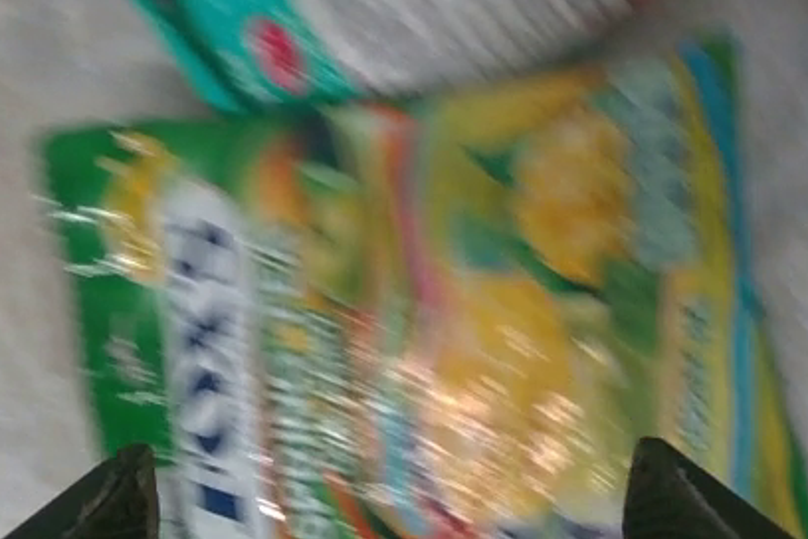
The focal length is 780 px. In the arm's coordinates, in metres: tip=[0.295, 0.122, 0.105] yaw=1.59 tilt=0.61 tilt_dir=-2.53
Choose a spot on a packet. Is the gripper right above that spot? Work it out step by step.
Packet: pixel (395, 331)
Where the gripper would land: (509, 389)
Offset right in the image ≈ -0.024 m
Offset up in the image ≈ 0.010 m
Image right, in the arm's axes = (cos(yaw), sin(yaw)) = (cos(1.59), sin(1.59)) = (-0.019, 1.000)
Image up, in the arm's axes = (-sin(yaw), cos(yaw)) = (-1.000, -0.019)
Move = offset right × image right + offset up × image up = -0.024 × (-0.019, 1.000) + 0.010 × (-1.000, -0.019) = (-0.010, -0.024) m
New position = tip + move = (0.295, 0.122) + (-0.010, -0.024) = (0.285, 0.098) m
Length of the move = √((-0.010)² + (-0.024)²) = 0.026 m
Lined up (within 0.02 m)? 0.026 ≥ 0.02, so no
